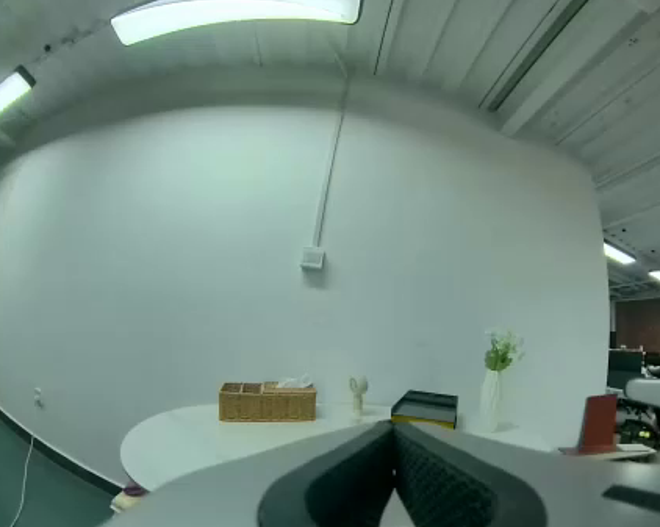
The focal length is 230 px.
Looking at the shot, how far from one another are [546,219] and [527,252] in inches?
12.85

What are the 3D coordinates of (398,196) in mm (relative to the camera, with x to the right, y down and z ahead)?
(322, -340, 1126)

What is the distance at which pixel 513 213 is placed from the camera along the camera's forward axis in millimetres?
1090

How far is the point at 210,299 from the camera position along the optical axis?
3.382 feet

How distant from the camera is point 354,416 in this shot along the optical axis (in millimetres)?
736

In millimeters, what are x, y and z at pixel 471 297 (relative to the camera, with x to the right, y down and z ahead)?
(661, 150, 969)

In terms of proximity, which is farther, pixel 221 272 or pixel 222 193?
pixel 222 193

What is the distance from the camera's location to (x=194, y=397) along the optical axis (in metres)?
0.915

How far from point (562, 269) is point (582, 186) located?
86.8 cm

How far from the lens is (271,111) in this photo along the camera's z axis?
1.319 meters

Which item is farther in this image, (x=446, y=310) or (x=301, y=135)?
(x=301, y=135)

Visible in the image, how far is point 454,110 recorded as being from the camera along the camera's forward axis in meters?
1.314

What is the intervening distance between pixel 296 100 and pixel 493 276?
58.69 inches

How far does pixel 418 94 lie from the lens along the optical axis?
53.16 inches

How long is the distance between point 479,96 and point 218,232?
1.810m

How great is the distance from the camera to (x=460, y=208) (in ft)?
3.611

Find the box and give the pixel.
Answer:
[424, 405]
